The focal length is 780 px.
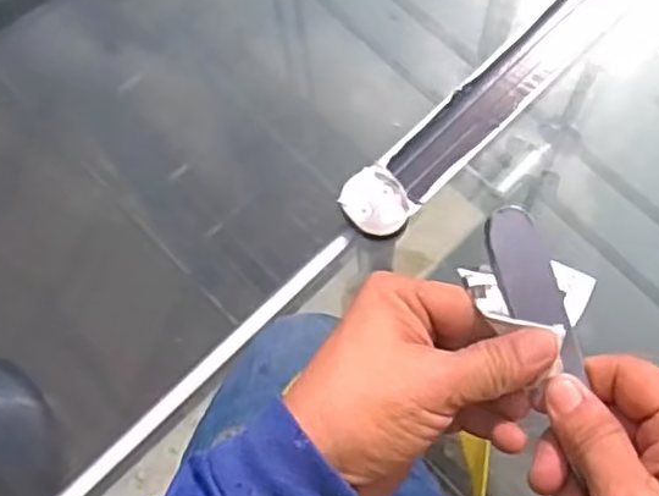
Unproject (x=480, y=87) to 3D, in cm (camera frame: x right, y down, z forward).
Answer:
(16.6, -17.7, 84.0)

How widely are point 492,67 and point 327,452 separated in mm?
633

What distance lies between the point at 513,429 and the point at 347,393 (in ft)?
0.267

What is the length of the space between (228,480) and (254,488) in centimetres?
1.0

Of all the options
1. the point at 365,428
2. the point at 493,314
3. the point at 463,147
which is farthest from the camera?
the point at 463,147

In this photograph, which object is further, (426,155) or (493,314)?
(426,155)

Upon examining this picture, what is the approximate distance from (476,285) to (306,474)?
111mm

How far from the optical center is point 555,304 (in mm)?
345

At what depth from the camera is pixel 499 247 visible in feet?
1.149

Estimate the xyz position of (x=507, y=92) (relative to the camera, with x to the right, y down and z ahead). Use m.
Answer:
(0.191, -0.168, 0.822)

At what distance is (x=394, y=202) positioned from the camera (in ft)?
2.615

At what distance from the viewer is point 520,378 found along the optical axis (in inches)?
12.95

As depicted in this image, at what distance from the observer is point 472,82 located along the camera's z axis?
846mm

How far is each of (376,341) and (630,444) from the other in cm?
11.1

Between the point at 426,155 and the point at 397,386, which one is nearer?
the point at 397,386

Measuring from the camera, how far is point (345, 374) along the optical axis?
0.318 metres

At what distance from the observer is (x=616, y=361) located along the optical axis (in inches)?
13.00

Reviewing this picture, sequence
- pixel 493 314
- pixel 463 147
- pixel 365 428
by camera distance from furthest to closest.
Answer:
pixel 463 147 > pixel 493 314 > pixel 365 428

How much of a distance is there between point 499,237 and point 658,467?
115mm

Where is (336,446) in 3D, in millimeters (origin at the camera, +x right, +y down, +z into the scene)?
(3, 77, 307)

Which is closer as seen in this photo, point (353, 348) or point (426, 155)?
point (353, 348)

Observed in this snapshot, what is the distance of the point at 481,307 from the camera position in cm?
34.1

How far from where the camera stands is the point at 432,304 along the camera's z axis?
344 millimetres
